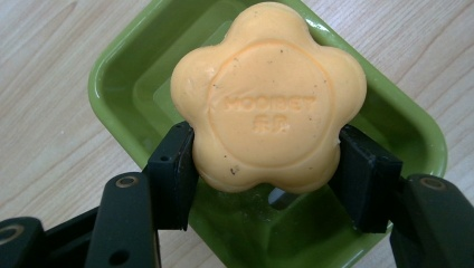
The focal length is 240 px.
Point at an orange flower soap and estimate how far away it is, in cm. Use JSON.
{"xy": [268, 89], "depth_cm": 6.3}
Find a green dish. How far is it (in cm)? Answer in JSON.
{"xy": [303, 236], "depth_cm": 10.6}
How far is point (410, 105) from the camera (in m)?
0.087
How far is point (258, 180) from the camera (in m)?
0.068
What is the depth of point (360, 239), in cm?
8.8
